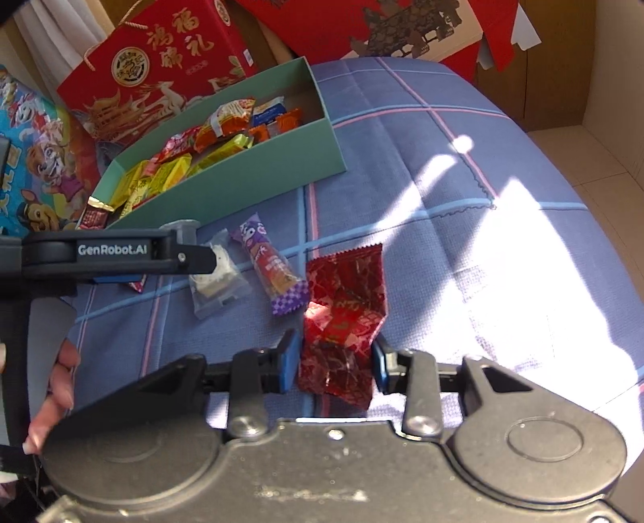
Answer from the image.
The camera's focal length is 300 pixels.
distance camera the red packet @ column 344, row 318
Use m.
0.136

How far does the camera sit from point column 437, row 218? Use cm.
20.6

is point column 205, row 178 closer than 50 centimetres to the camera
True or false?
True.

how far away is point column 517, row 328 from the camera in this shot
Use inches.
6.0

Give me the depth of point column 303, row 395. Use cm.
16.6

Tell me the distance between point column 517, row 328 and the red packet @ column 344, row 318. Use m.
0.108

